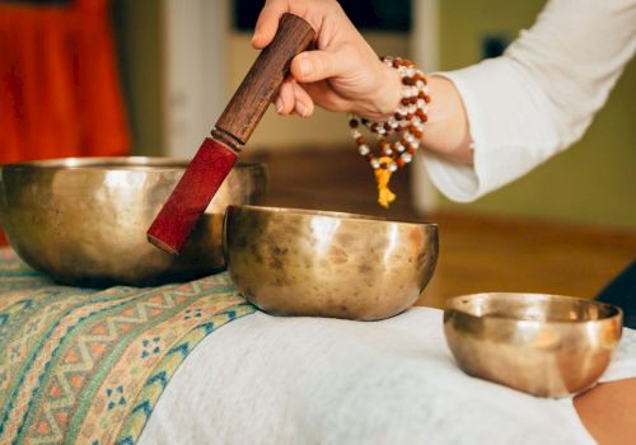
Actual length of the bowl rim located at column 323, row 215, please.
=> Approx. 6.3 inches
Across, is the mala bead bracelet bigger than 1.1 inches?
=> Yes
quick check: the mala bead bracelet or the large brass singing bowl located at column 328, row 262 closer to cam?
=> The large brass singing bowl
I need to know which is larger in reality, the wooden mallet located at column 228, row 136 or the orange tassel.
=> The wooden mallet
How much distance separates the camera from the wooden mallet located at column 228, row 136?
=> Approx. 41.2 inches
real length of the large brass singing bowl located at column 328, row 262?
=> Approx. 6.0 inches
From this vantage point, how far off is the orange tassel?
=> Approx. 48.6 inches
